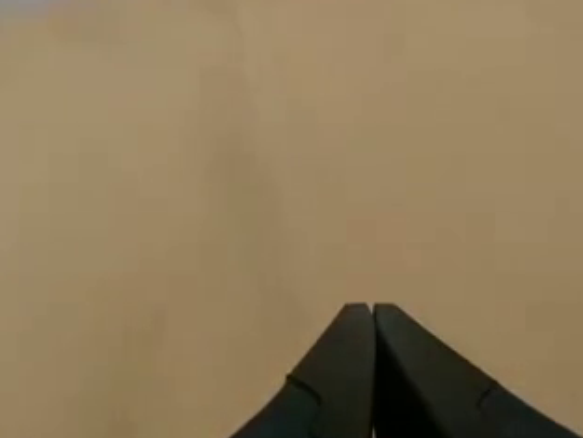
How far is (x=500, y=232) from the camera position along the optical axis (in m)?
0.15

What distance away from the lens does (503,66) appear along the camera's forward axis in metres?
0.18

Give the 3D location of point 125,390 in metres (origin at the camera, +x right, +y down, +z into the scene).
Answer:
(-0.042, 0.043, 0.154)

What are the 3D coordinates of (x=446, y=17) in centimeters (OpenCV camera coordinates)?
(5.2, -6.8, 20.0)

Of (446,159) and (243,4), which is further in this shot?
(243,4)

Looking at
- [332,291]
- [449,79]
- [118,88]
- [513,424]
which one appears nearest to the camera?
[513,424]

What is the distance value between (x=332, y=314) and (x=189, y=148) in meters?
0.08

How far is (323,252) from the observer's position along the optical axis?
162mm

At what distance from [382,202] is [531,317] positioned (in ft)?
0.16

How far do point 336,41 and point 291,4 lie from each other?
0.03m

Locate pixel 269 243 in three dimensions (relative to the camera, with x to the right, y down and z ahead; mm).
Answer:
(-6, 7, 167)

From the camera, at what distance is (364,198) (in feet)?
0.55

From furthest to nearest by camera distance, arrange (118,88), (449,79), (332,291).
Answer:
(118,88)
(449,79)
(332,291)

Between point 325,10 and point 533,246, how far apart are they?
11.6 centimetres

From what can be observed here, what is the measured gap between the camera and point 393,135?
0.584 ft

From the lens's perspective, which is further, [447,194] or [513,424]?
[447,194]

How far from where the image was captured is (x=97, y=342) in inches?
6.44

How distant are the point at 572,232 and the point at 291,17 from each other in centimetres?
12.4

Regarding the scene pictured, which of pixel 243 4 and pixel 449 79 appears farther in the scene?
pixel 243 4

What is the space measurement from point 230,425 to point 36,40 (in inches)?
7.19

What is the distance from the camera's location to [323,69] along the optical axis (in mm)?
199

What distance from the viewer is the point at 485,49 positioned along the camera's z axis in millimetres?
188

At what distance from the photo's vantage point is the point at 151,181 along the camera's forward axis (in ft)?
0.62
